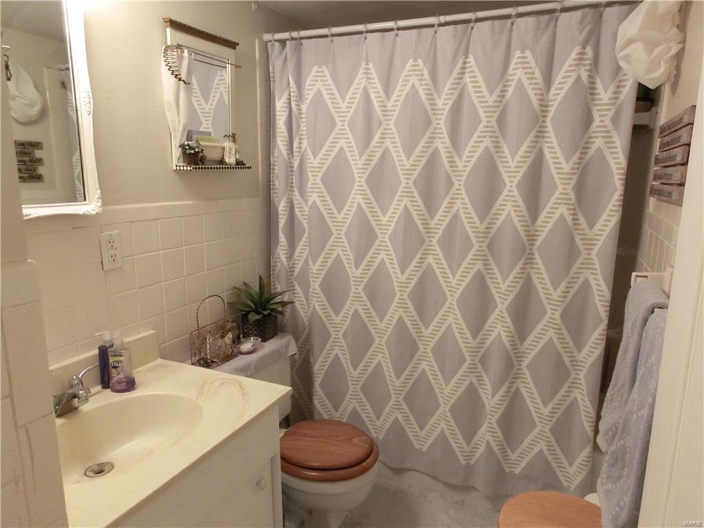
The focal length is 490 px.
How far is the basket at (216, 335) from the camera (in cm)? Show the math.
Edges: (214, 294), (214, 367)
True size ≈ 27.2 cm
Size in pixels = 367 - 294 = 73 px
Distance from the camera = focal length · true size / size in pixels = 490 · 27.2 / 73 = 182.6 cm
